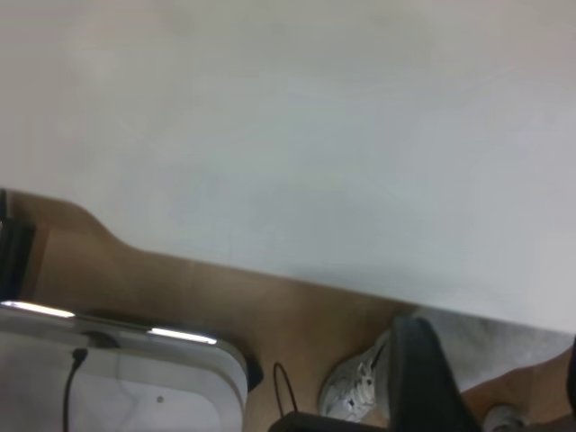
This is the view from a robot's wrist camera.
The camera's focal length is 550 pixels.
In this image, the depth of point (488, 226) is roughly 43 centimetres.
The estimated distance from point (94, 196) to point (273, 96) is 16 centimetres.
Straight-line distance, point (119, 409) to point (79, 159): 51 centimetres.
